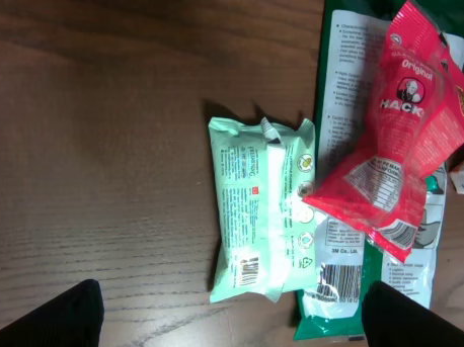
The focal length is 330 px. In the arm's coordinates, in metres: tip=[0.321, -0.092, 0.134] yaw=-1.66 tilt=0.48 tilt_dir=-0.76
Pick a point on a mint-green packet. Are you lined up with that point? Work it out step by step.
Mint-green packet: pixel (262, 153)
Spot straight below the gripper: (165, 212)
Gap right in the image ~ 0.061 m
Gap up in the image ~ 0.043 m
Image right, in the arm's axes = (cos(yaw), sin(yaw)) = (cos(-1.66), sin(-1.66)) = (-0.089, -0.996)
Image up, in the arm's axes = (-sin(yaw), cos(yaw)) = (0.996, -0.089)
Move = gap right * image right + gap up * image up = 0.061 * (-0.089, -0.996) + 0.043 * (0.996, -0.089) = (0.037, -0.065) m
Goal = tip + move = (0.321, -0.092) + (0.037, -0.065) = (0.358, -0.157) m
Distance to move = sqrt(0.037**2 + (-0.065)**2) = 0.075 m
Lined up (within 0.02 m)? 0.075 >= 0.02, so no
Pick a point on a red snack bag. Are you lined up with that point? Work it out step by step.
Red snack bag: pixel (427, 111)
Spot straight below the gripper: (165, 212)
Gap right in the image ~ 0.161 m
Gap up in the image ~ 0.071 m
Image right, in the arm's axes = (cos(yaw), sin(yaw)) = (cos(-1.66), sin(-1.66)) = (-0.089, -0.996)
Image up, in the arm's axes = (-sin(yaw), cos(yaw)) = (0.996, -0.089)
Move = gap right * image right + gap up * image up = 0.161 * (-0.089, -0.996) + 0.071 * (0.996, -0.089) = (0.056, -0.167) m
Goal = tip + move = (0.321, -0.092) + (0.056, -0.167) = (0.377, -0.259) m
Distance to move = sqrt(0.056**2 + (-0.167)**2) = 0.176 m
Lined up (within 0.02 m)? 0.176 >= 0.02, so no
